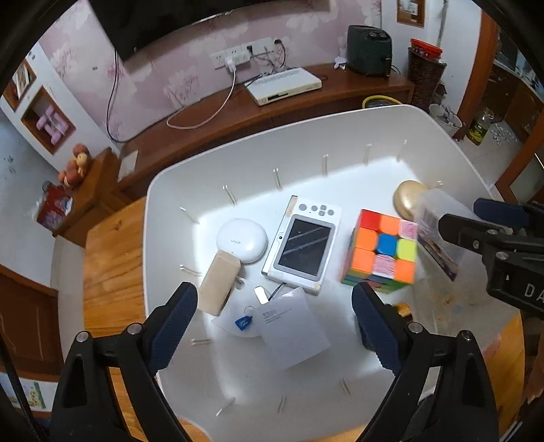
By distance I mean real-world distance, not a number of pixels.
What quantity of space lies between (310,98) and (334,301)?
86.8cm

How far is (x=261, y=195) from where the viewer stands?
24.5 centimetres

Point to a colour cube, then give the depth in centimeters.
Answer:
(384, 251), 14.3 centimeters

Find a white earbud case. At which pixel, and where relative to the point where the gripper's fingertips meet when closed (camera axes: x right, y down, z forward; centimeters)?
[242, 239], offset (-2.9, -2.3, 7.3)

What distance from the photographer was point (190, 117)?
0.886m

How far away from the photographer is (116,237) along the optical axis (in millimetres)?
271

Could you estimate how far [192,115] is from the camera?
0.888m

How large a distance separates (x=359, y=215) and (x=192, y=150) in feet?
2.783

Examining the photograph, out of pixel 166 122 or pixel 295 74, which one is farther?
pixel 166 122

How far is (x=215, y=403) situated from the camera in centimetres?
13.4

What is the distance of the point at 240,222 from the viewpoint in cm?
21.4

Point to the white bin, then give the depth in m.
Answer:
(258, 149), 0.190 m

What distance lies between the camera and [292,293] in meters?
0.176

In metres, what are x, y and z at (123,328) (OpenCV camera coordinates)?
(-0.202, 0.136, 0.204)

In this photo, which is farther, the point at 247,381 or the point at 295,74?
the point at 295,74

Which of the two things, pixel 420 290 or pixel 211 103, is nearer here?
pixel 420 290

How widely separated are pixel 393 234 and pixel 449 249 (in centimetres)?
5.4

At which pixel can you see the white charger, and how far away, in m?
[292, 329], 0.164 m

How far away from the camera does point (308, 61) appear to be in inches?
36.06

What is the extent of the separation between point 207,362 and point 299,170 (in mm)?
222

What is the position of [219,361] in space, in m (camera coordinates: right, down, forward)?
(-0.053, 0.133, 0.173)

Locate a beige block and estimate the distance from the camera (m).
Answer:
(219,285), 0.173 m
